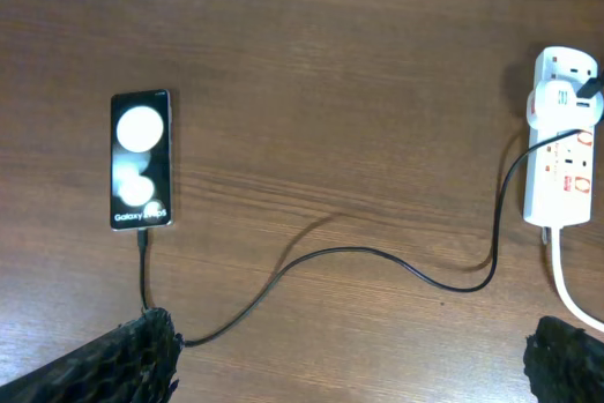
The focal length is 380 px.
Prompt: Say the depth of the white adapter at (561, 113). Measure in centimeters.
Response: The depth is 39 cm.

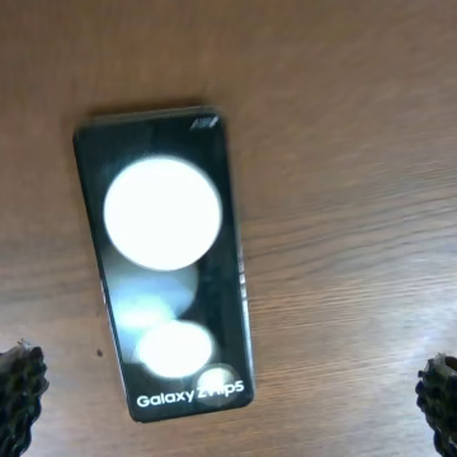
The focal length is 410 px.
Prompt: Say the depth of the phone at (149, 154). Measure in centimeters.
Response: The depth is 20 cm.

